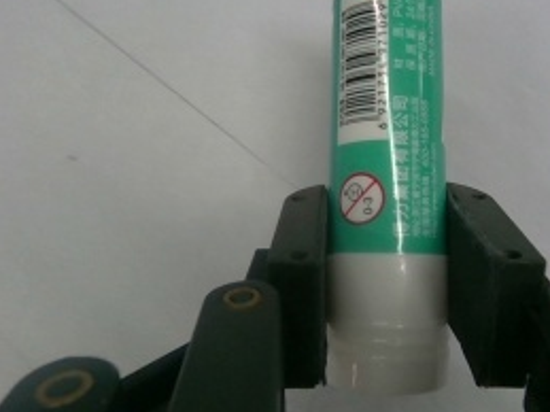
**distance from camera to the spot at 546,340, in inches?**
Estimated at 2.4 inches.

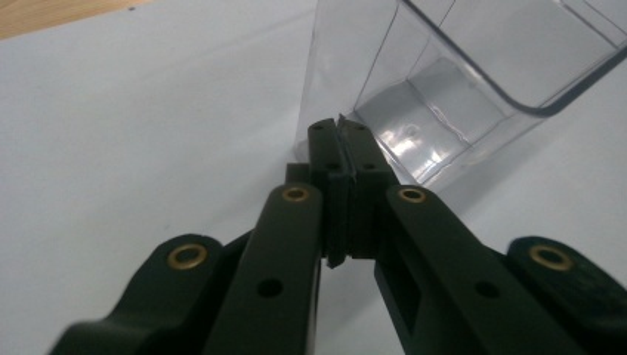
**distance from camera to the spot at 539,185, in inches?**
Estimated at 6.7 inches.

